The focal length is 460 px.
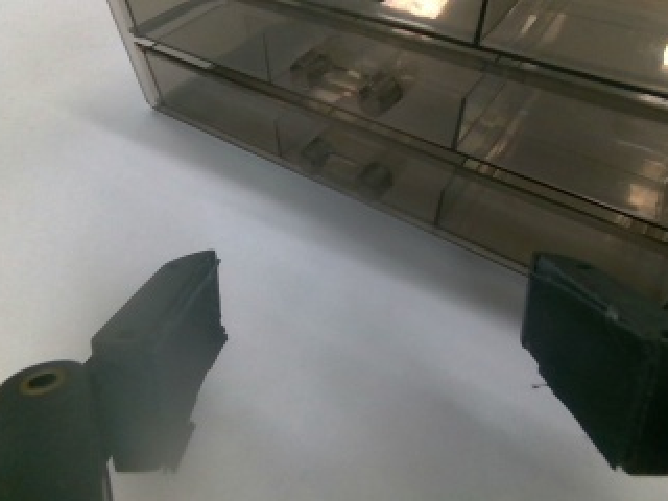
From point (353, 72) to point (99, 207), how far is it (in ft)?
0.377

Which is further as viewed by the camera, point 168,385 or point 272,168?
point 272,168

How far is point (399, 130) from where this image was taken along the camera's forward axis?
14.2 centimetres

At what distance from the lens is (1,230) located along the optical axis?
175mm

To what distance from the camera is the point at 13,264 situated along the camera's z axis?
0.538 ft

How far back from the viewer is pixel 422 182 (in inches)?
5.92

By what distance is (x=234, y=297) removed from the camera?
0.152 metres

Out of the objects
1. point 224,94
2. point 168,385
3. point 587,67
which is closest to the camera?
point 168,385

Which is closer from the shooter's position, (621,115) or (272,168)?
(621,115)

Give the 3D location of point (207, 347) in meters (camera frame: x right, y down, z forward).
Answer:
(-0.023, 0.018, 0.083)

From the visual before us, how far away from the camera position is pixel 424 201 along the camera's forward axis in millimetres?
156

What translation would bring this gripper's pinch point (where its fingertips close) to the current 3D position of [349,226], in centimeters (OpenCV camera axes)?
(-0.2, -1.5, 5.6)

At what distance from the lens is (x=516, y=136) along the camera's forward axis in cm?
12.1

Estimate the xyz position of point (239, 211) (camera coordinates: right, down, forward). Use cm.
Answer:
(-3.7, -1.5, 17.5)

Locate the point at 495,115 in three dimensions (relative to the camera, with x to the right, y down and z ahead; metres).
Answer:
(0.043, -0.036, 0.120)

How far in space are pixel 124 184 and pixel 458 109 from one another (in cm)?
13.7

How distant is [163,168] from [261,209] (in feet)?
0.170

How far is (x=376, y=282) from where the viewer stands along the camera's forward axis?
15.3cm

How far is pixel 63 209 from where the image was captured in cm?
18.0

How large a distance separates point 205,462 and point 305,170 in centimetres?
11.0

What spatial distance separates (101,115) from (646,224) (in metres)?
0.226

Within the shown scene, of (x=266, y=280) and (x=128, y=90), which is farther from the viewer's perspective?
(x=128, y=90)

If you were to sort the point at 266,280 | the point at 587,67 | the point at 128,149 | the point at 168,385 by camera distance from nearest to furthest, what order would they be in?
the point at 168,385 → the point at 587,67 → the point at 266,280 → the point at 128,149

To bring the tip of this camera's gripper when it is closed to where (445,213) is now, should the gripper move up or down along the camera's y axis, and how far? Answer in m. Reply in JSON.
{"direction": "up", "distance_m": 0.019}

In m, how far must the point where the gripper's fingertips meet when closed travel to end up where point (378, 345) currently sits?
0.035

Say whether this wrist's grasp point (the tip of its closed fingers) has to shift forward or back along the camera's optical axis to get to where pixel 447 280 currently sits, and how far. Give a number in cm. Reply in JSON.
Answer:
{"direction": "forward", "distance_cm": 3.9}

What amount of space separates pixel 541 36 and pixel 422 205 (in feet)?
0.222
